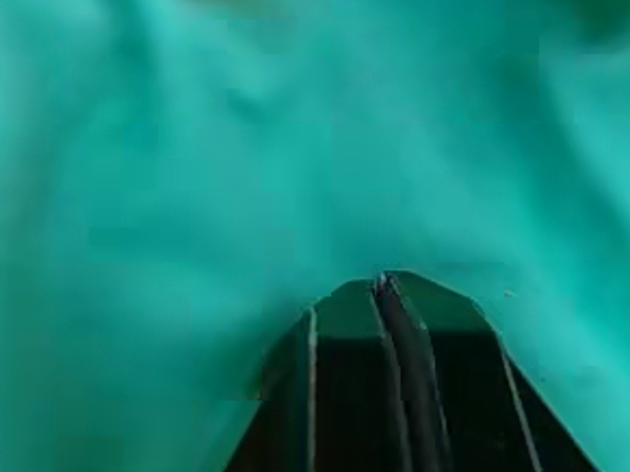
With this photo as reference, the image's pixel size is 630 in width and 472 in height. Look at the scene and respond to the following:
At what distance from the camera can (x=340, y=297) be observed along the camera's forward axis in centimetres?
8.5

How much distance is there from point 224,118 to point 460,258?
3.3cm

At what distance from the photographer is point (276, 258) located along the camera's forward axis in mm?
97

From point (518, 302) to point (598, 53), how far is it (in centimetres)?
3.9

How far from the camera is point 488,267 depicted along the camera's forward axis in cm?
10.1

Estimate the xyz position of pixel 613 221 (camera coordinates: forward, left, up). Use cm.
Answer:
(10.3, -3.7, 0.2)

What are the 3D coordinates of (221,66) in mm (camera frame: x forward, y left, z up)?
(106, 11, 21)

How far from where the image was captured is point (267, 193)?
0.331ft

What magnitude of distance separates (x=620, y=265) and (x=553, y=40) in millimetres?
34

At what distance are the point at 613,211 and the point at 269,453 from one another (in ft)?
0.19

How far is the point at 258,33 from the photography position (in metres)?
0.11

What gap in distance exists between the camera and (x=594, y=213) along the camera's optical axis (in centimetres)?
10.4

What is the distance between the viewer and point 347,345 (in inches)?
2.92

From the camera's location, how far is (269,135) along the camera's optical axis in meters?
0.10

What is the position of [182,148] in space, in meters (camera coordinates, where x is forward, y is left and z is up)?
(0.099, 0.015, 0.010)

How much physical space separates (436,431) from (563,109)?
0.192 feet

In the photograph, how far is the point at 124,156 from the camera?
0.313 ft
